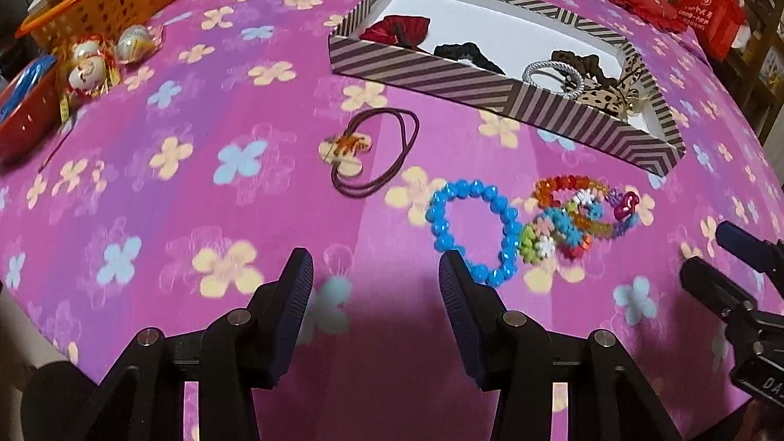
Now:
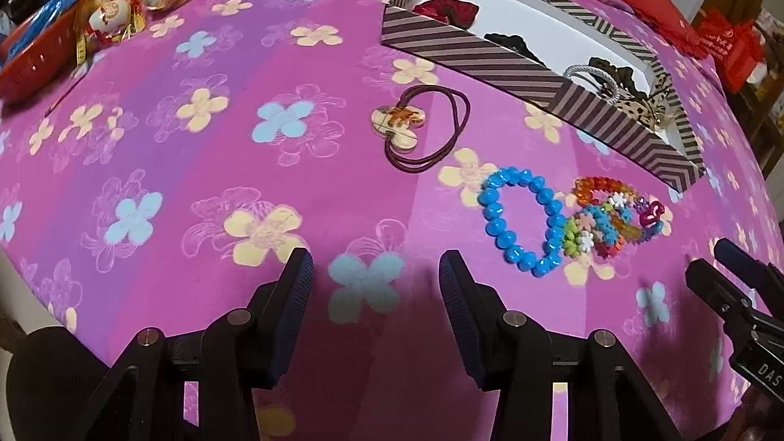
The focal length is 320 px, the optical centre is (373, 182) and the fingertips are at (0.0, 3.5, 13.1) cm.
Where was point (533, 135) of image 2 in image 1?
[488, 142]
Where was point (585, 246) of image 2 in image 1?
[544, 251]
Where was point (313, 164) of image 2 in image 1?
[267, 200]
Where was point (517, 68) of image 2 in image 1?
[466, 77]
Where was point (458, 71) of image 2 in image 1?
[408, 89]
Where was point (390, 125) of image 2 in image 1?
[335, 154]
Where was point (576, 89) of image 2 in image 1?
[528, 89]
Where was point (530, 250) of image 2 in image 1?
[480, 263]
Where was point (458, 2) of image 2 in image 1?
[407, 18]
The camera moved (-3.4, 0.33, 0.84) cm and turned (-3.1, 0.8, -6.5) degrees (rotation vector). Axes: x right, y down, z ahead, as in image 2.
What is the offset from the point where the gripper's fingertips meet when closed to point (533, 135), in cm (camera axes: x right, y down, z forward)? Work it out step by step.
In image 1: (488, 142)
Lens distortion: too large to triangulate
Depth ~ 21.2 cm
Right of the camera ~ 11.7 cm
Down from the camera ~ -3.5 cm
From the fingertips = (right, down, depth) - fingertips = (11.7, -3.5, 21.2) - (0.0, 3.5, 13.1) = (11.7, -7.0, 8.1) cm
Would closing now pinch that exact spot? no
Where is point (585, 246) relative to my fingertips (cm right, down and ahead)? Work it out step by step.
In image 1: (544, 251)
Lens distortion: too large to triangulate
Depth ~ 15.4 cm
Right of the camera ~ 12.3 cm
Down from the camera ~ 3.7 cm
From the fingertips = (right, down, depth) - fingertips = (12.3, 3.7, 15.4) - (0.0, 3.5, 13.1) = (12.3, 0.2, 2.3) cm
Would closing now pinch that exact spot? no
